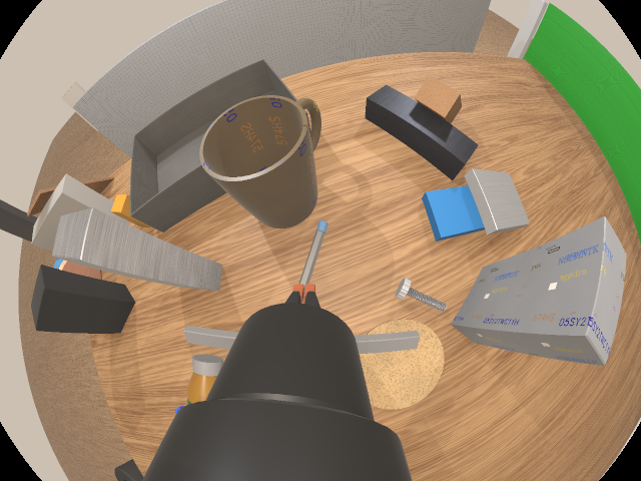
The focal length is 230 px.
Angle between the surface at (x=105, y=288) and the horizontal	90 deg
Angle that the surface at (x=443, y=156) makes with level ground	90 deg
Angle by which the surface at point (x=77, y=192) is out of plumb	0 deg
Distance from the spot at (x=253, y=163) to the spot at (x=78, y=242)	0.18m
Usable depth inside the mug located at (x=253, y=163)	0.10m
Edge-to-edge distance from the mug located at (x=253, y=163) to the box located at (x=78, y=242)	0.06m
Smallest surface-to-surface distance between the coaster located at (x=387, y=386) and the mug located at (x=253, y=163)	0.12m
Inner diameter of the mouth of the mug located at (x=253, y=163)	0.07m
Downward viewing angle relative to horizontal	73 deg
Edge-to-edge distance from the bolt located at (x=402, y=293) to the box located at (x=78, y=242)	0.17m
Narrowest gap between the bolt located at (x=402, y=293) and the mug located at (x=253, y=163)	0.11m
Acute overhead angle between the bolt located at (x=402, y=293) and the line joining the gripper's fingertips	27 deg
